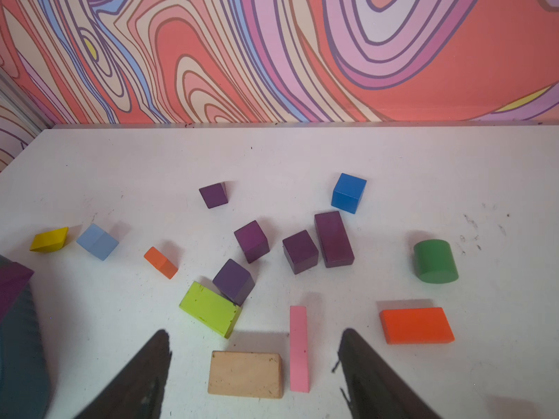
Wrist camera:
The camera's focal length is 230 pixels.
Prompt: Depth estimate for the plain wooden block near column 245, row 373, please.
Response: 19.7 cm.

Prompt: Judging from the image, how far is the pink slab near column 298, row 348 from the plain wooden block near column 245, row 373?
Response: 4.9 cm.

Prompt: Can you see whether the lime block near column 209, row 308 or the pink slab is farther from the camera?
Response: The lime block.

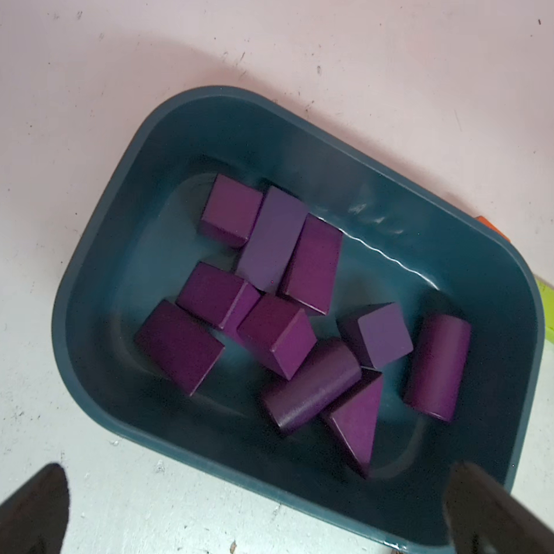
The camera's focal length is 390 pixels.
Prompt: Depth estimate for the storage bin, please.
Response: 18.0 cm.

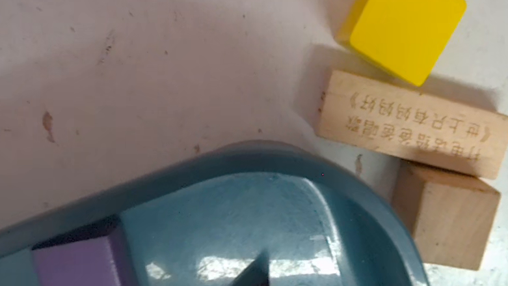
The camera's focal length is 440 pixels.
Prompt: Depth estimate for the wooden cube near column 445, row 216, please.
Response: 15.8 cm.

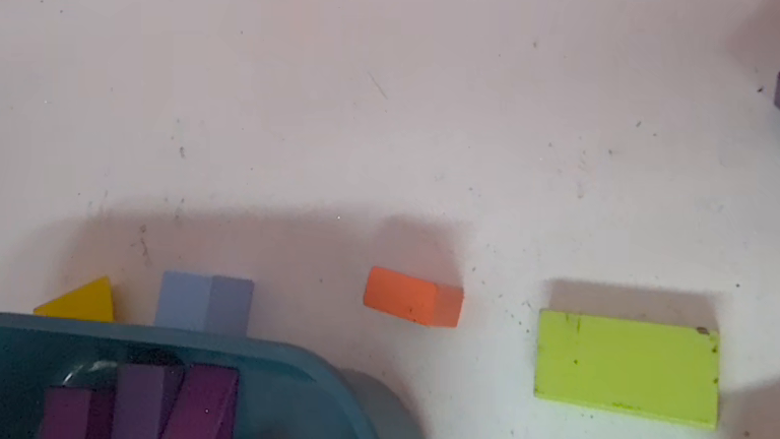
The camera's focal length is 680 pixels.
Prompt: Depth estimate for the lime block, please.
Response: 23.7 cm.

